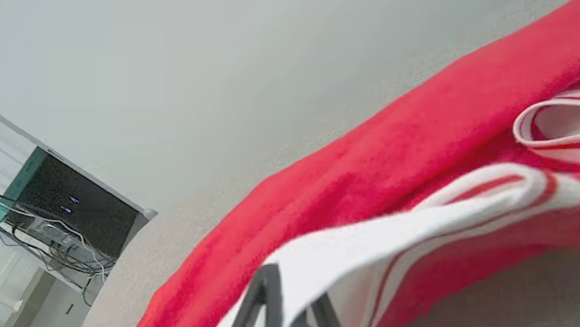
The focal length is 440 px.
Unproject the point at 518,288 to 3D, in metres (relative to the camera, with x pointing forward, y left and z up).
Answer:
(0.170, -0.090, -0.049)

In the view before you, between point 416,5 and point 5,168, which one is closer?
point 416,5

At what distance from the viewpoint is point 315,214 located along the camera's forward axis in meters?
0.230

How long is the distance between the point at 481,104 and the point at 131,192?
1.014m

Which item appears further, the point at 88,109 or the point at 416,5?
the point at 88,109

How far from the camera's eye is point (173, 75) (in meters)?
0.802

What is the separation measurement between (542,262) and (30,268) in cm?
256.3

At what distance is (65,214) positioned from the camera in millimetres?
1628

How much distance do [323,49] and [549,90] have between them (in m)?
0.536

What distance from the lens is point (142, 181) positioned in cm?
105.1

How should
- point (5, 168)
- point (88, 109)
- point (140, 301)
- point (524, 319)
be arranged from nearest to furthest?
point (524, 319) < point (140, 301) < point (88, 109) < point (5, 168)

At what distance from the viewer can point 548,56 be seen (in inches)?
7.57

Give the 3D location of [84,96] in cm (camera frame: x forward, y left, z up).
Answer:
(88.8, 40.3, 12.8)

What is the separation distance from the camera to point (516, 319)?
0.162 m

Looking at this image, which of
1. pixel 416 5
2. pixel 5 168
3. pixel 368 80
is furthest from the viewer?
pixel 5 168

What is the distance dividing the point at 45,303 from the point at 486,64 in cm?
245.0

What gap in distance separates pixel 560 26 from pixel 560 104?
3.8 centimetres

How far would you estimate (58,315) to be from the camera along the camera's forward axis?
6.381 feet

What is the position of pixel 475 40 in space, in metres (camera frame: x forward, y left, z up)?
(0.325, -0.128, 0.084)

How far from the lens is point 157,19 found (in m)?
0.730

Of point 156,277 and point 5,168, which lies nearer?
point 156,277

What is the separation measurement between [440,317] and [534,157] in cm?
7.7

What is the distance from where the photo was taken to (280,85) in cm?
76.4
